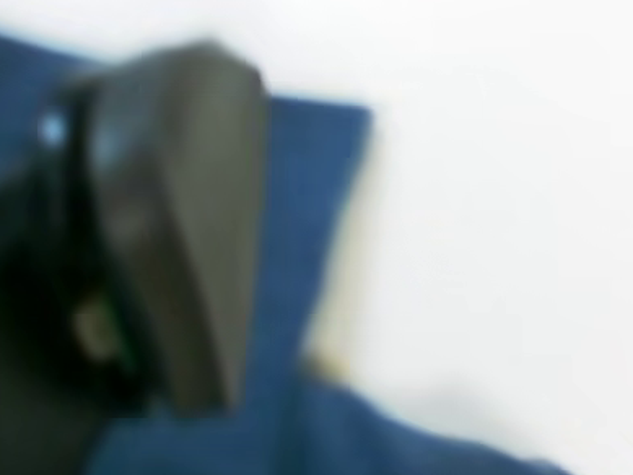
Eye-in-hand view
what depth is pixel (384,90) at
0.220 metres

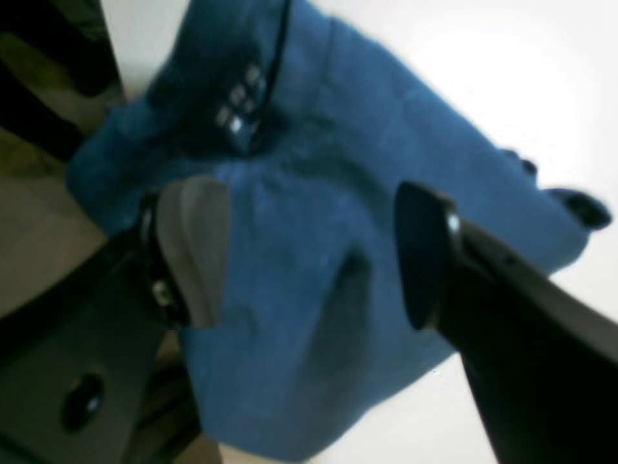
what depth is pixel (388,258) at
0.161 metres

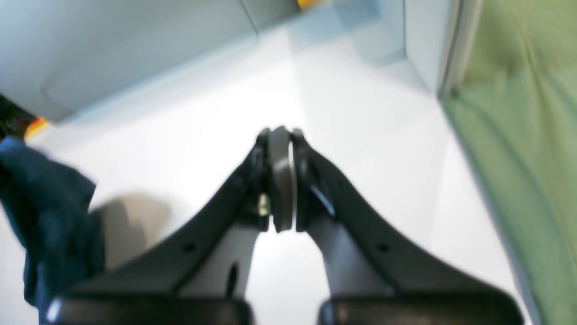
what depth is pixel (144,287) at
0.047 metres

